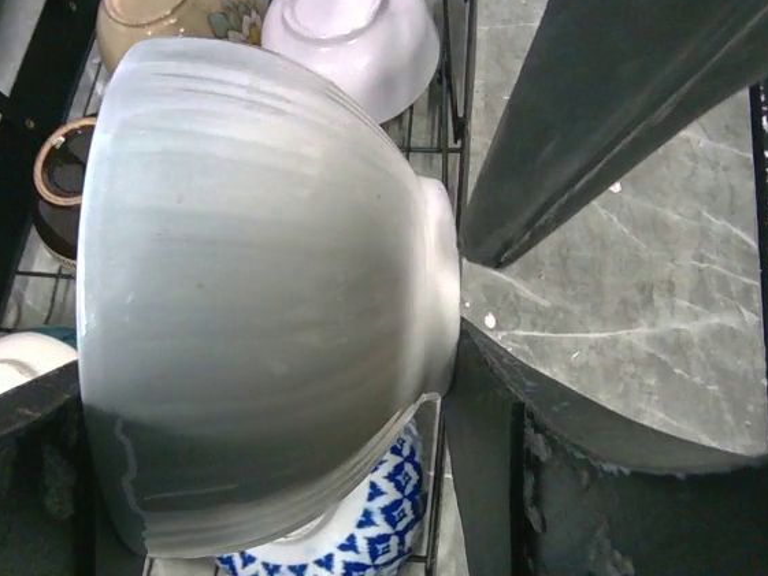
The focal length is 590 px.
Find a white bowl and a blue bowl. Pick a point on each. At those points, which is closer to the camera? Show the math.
White bowl: pixel (263, 288), depth ≈ 9.3 cm
Blue bowl: pixel (374, 528), depth ≈ 24.4 cm
Compare the depths: 9.3 < 24.4
Closer to the camera: white bowl
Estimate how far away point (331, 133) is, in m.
0.108
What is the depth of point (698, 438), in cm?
28.5
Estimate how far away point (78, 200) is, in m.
0.309
